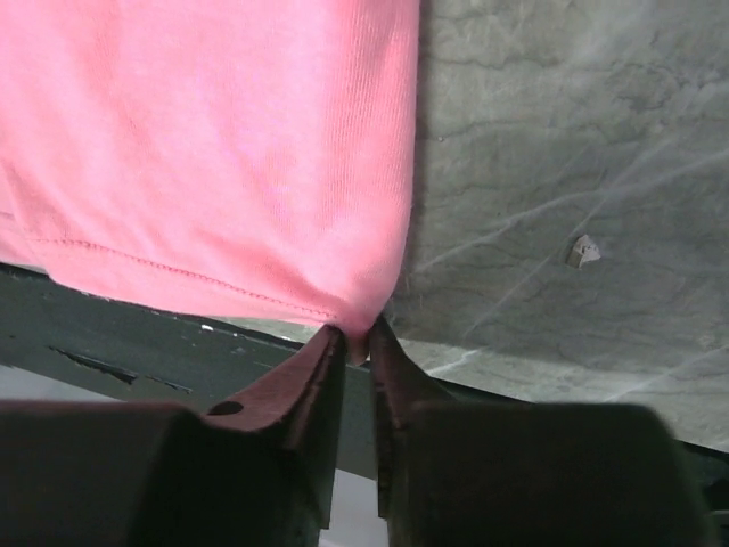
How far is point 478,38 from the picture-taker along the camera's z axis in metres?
0.078

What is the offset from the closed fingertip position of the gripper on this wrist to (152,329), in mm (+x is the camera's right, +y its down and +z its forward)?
(-97, 8, 56)

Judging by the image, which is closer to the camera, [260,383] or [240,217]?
[260,383]

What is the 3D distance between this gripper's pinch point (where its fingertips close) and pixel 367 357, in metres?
0.013

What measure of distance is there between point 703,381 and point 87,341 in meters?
0.268

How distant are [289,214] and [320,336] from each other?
3.4cm

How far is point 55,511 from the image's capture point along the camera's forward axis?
0.029 m

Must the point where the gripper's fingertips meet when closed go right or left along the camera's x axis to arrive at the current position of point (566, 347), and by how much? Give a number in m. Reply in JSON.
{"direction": "right", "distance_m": 0.061}

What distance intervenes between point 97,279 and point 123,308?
50 mm

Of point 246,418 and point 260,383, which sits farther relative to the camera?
point 260,383

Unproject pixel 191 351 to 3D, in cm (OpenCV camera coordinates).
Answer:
(-8.4, 3.7, 20.7)

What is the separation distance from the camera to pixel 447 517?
1.14 inches

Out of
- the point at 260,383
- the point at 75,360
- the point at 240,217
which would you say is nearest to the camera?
the point at 260,383

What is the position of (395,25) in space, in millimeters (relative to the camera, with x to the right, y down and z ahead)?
(4, -42, 76)

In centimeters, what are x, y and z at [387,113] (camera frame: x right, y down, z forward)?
(0.3, -3.1, 8.7)

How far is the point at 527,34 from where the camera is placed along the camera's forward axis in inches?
2.98

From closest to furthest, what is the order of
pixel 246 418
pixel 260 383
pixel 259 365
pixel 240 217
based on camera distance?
pixel 246 418
pixel 260 383
pixel 240 217
pixel 259 365

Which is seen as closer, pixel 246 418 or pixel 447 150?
pixel 246 418

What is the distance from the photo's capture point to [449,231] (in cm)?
11.2

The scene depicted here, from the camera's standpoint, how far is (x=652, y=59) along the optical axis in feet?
0.238

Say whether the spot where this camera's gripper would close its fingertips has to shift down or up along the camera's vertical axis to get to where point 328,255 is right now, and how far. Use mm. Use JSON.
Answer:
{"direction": "up", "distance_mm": 23}

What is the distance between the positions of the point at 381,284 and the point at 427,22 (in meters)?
0.065

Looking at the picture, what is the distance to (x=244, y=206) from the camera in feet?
0.384

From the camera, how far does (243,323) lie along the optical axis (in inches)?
6.97

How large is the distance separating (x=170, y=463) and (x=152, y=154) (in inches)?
3.92

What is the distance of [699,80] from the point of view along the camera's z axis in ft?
0.238
